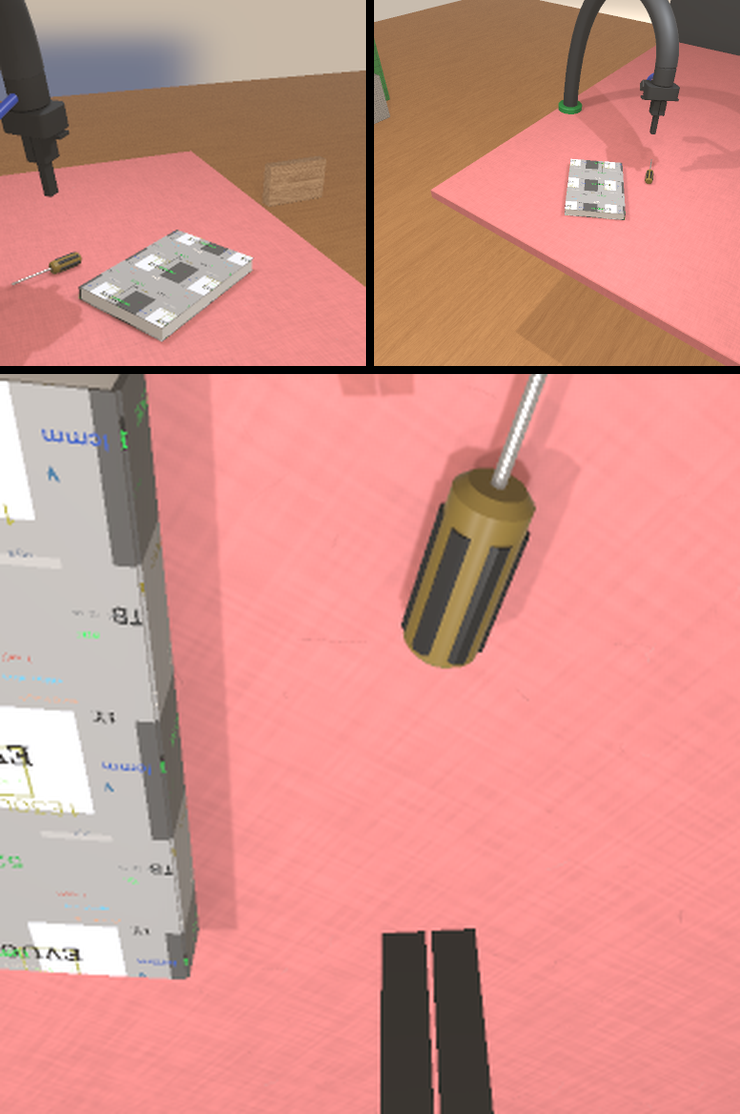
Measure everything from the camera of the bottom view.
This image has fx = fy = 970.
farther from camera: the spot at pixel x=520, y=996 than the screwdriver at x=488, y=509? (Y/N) Y
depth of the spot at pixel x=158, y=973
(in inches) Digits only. 14.2
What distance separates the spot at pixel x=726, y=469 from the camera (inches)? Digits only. 9.1
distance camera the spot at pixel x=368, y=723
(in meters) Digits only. 0.297
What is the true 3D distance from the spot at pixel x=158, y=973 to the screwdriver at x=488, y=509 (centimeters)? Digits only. 22.3
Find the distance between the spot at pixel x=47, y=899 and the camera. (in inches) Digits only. 13.0
